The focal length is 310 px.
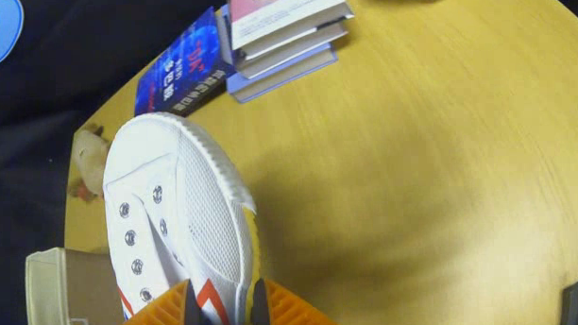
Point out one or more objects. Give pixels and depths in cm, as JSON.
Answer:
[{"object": "blue book", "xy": [184, 68], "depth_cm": 47.1}, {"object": "white canvas shoe", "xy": [182, 205], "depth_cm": 13.2}, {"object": "small plush toy", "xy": [88, 162], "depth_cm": 55.5}, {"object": "wooden table", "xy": [449, 186], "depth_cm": 27.9}, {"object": "beige storage box", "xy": [71, 304], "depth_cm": 28.3}]

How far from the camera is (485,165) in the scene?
26.4 centimetres

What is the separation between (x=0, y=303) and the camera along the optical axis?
572 millimetres

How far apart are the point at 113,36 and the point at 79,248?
1.999 feet

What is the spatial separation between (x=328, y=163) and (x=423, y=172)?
0.111 meters

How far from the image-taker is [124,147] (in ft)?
0.539

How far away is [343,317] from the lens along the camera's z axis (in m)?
0.289

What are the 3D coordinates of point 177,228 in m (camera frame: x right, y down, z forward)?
(-0.051, 0.035, 0.133)

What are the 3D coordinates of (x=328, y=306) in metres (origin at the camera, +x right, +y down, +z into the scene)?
(0.049, 0.177, 0.301)

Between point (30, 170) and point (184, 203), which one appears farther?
point (30, 170)

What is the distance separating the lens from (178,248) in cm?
13.4

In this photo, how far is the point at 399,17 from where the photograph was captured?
1.184 ft

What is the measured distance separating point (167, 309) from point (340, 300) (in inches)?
9.45

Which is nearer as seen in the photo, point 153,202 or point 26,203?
point 153,202

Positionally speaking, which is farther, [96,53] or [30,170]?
[30,170]

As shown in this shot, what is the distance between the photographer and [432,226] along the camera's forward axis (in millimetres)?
277

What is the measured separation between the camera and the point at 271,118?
419 mm

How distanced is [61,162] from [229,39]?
3.073ft
